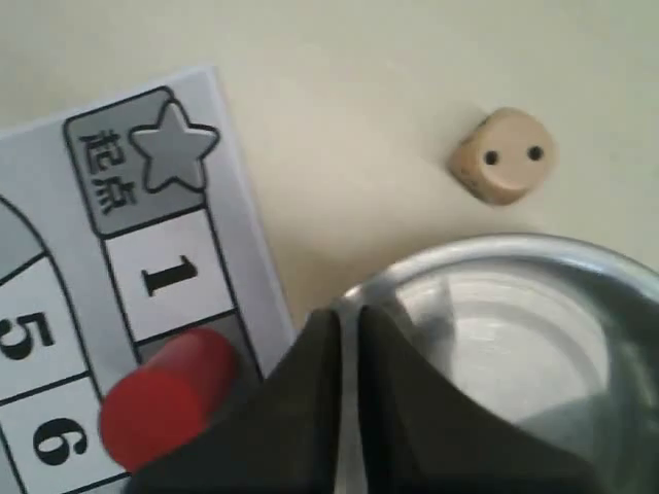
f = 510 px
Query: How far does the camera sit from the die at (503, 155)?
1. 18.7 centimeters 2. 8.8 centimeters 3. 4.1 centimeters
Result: 1.
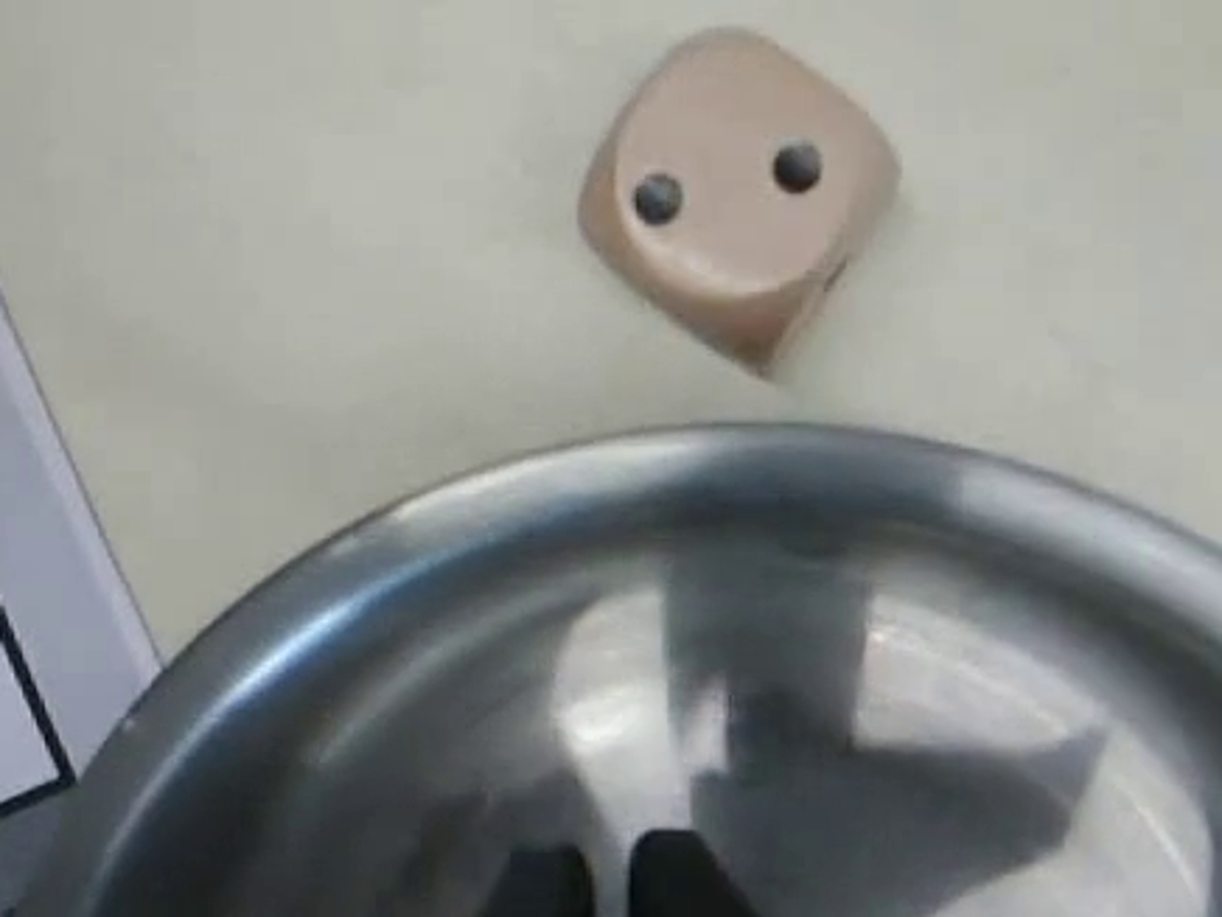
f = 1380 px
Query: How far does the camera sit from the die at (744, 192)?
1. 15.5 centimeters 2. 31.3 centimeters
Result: 1.
